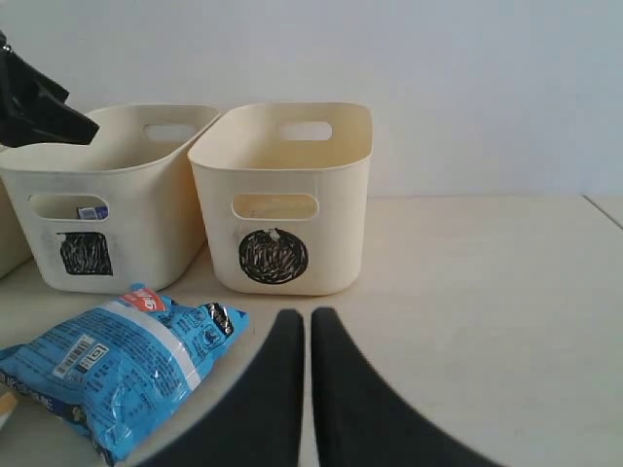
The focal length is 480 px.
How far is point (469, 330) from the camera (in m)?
0.44
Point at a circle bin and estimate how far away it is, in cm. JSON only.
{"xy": [274, 143], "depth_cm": 65.0}
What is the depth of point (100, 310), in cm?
38.3
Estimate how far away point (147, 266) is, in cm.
48.1
